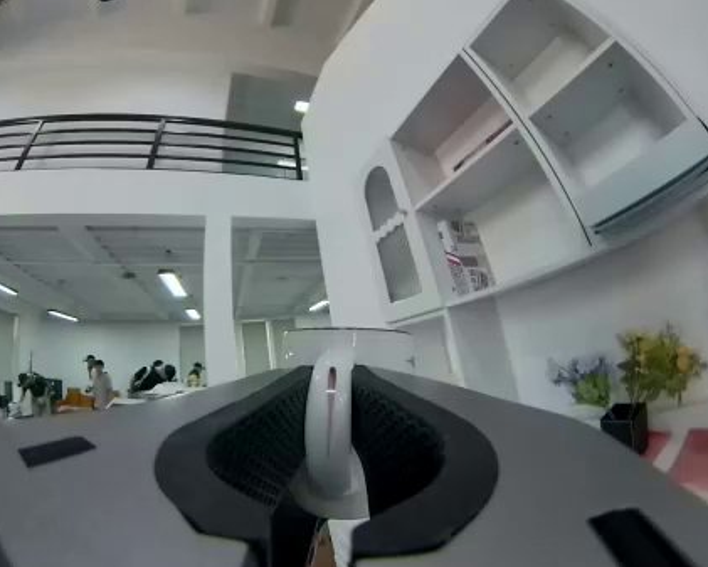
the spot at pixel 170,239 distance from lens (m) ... 2.62
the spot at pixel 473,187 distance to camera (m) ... 0.71
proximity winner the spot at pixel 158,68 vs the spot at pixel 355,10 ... spot at pixel 158,68
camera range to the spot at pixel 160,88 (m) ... 2.41
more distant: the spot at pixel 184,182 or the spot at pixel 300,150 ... spot at pixel 300,150
